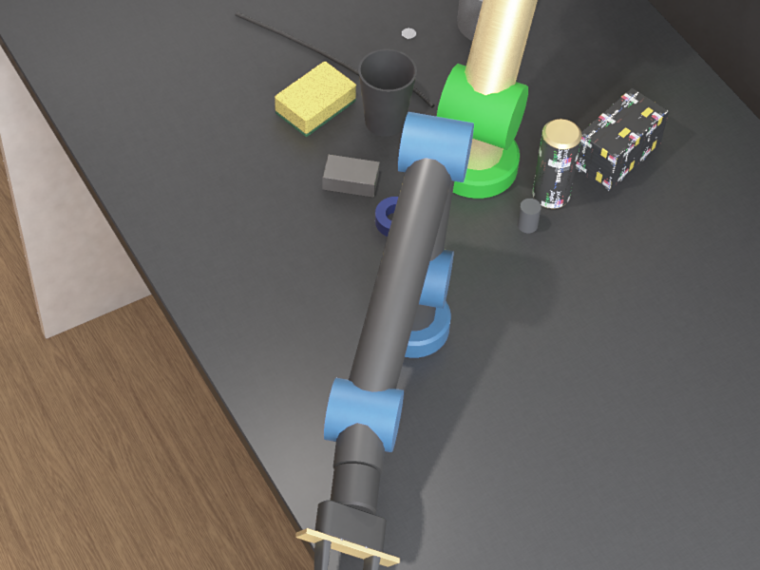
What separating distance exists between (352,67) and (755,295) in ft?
2.229

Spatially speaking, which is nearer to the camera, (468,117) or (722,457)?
(722,457)

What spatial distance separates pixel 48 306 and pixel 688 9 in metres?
1.322

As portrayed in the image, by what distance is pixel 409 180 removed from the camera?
2021 mm

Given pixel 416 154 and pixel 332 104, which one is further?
pixel 332 104

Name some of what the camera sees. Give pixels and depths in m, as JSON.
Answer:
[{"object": "sponge", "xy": [315, 99], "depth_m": 2.398}]

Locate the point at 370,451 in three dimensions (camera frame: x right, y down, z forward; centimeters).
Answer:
(-1.0, 19.2, 193.0)

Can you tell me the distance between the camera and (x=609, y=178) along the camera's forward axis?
2.340 m

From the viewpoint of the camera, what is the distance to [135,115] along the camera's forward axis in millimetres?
2417

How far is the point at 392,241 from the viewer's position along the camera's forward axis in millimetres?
2004

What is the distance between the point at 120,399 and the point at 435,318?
1.179m

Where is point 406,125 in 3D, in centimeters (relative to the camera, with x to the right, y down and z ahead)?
(3.2, -19.3, 202.4)

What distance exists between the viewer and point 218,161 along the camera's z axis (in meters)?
2.369

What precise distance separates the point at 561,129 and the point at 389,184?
0.263 metres

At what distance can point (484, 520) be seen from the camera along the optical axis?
6.698 ft

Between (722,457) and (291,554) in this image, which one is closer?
(722,457)

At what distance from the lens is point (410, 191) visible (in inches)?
79.35

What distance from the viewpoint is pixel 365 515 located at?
1914mm
